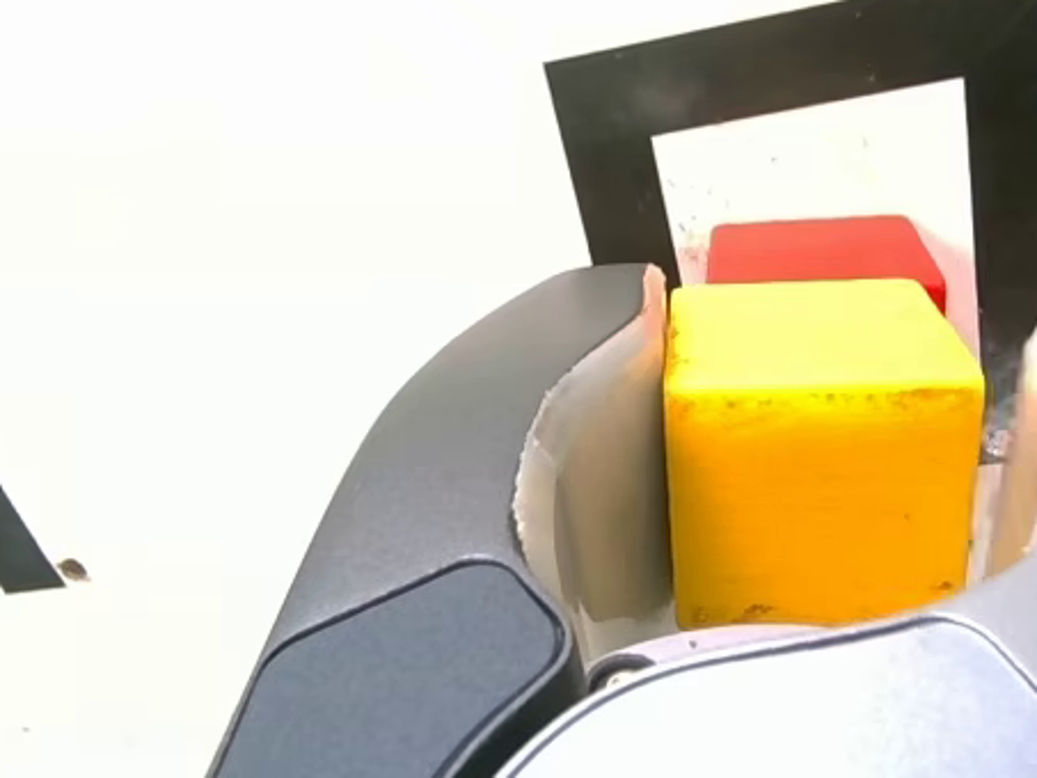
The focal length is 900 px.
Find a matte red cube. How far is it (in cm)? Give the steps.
Position in the image: (852, 248)
Edge pixels: (710, 237), (937, 266)
Span in the image = √((937 − 710)² + (266 − 237)²) = 229 px
Real span ≈ 4.6 cm
Depth = focal length × real span / span in the image = 900 × 4.6 / 229 = 18.1 cm
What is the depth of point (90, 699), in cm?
26.8
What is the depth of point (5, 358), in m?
0.217
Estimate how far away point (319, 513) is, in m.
0.230
